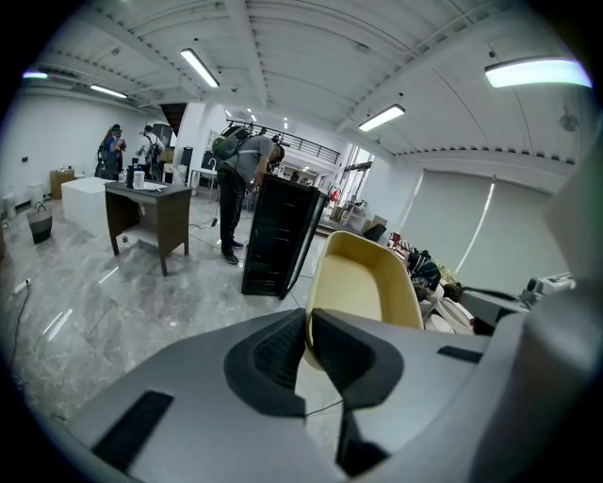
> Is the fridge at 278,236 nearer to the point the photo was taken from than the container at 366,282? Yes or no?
no
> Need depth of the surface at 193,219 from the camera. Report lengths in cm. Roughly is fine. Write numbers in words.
two hundred eighteen centimetres
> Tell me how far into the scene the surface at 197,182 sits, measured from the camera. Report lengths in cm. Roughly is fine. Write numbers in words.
three hundred thirty-one centimetres
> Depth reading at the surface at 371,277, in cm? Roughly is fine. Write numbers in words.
eighteen centimetres
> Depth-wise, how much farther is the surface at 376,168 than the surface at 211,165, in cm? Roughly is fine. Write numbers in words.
ninety centimetres
